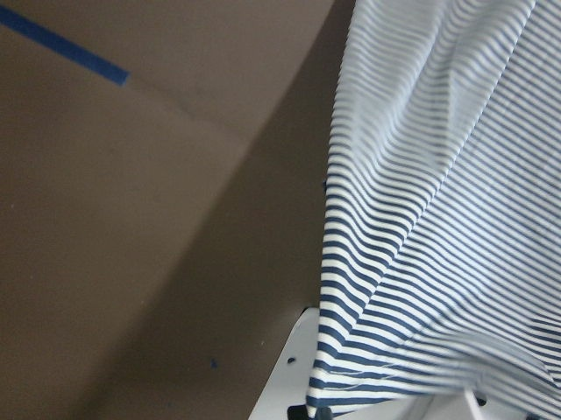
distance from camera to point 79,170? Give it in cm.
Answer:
26.3
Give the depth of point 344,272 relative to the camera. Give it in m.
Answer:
0.219
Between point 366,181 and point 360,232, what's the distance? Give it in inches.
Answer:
1.4
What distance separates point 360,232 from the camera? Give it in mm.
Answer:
246
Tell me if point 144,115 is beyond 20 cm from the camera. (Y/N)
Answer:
Y
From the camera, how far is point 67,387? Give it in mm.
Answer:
283
